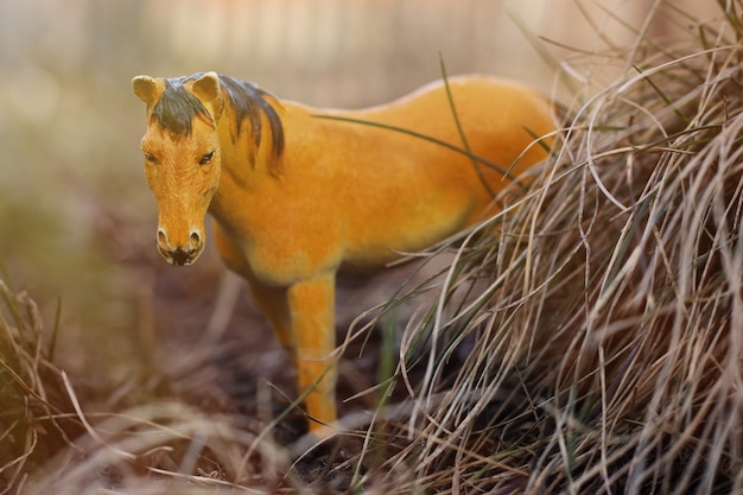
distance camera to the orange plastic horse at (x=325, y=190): 29 cm
